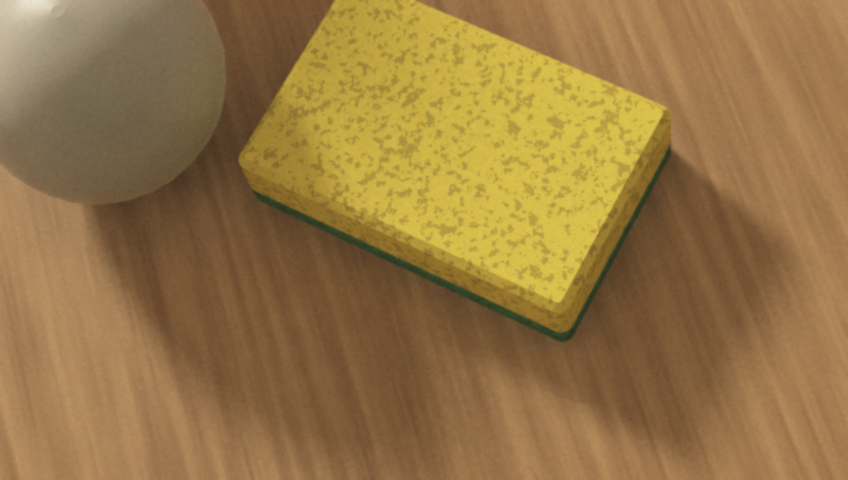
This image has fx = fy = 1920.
**Question:** How far from the camera would you say the ball at (106, 94) is?
Options: 27 inches | 18 inches | 41 inches | 12 inches
**Answer:** 18 inches

**Question:** Estimate the distance between the camera and the surface at (564, 101).
Options: 33 inches | 19 inches
**Answer:** 19 inches

**Question:** camera to the sponge at (460, 158) distance pls
Options: 43 inches | 19 inches | 13 inches | 29 inches
**Answer:** 19 inches

**Question:** What is the distance between the camera and the surface at (342, 225)?
Options: 8 inches | 12 inches | 19 inches
**Answer:** 19 inches

**Question:** Report the depth value at the surface at (304, 150).
Options: 14 inches | 19 inches
**Answer:** 19 inches

**Question:** Please report the distance between the lens and the surface at (85, 152).
Options: 9 inches | 18 inches
**Answer:** 18 inches

